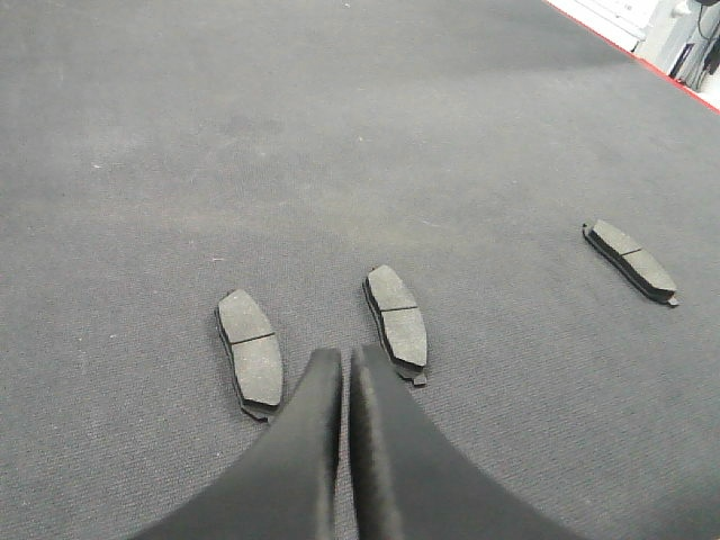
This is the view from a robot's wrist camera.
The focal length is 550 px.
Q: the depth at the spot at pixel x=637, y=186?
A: 65.6 centimeters
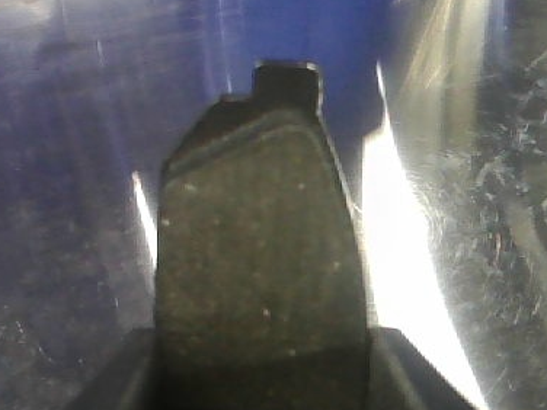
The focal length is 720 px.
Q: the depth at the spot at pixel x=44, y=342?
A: 32.0 centimeters
